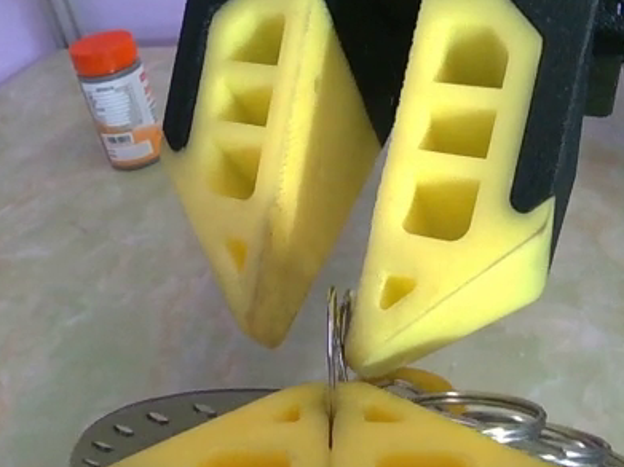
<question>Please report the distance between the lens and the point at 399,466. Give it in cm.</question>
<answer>7.4 cm</answer>
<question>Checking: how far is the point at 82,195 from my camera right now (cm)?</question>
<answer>52.4 cm</answer>
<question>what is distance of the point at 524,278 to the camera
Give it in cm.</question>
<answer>9.8 cm</answer>
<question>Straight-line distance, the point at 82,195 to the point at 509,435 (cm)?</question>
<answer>47.3 cm</answer>
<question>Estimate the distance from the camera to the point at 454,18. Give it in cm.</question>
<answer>9.7 cm</answer>
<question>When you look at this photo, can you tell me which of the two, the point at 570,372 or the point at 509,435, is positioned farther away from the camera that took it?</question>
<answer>the point at 570,372</answer>
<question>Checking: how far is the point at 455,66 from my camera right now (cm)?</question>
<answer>10.2 cm</answer>
